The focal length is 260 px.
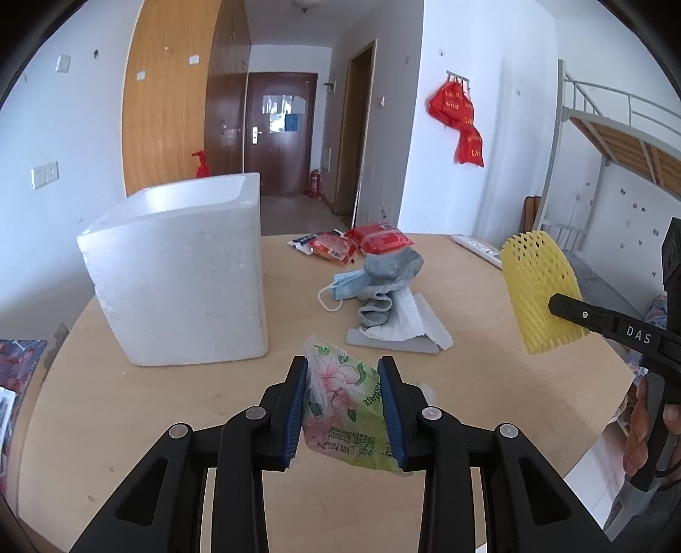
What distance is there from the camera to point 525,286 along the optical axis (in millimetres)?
189

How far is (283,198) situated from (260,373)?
3.86 meters

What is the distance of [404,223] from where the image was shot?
5.738 feet

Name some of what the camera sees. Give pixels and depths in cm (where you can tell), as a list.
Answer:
- white paper towel [404, 328]: 27.5 cm
- grey sock [383, 281]
- yellow foam fruit net [539, 289]
- wooden table [128, 409]
- white foam box [183, 272]: 18.2 cm
- blue face mask [345, 287]: 35.0 cm

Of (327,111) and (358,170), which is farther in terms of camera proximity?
(327,111)

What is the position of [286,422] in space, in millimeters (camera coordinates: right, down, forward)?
(-18, 40, 76)

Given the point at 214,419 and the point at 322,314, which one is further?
the point at 322,314

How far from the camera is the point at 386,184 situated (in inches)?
71.69

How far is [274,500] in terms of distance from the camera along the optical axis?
5.70 inches

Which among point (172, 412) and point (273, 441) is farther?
point (172, 412)

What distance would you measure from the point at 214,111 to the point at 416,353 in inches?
76.25

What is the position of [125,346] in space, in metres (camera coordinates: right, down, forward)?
(-0.225, 0.052, 0.200)

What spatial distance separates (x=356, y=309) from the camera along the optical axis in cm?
34.9

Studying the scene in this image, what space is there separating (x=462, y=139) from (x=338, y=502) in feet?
6.40

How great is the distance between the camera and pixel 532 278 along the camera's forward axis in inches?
7.28

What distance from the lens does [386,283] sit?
0.33m

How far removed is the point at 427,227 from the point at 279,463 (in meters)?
1.94

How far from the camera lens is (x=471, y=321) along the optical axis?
34.5 centimetres
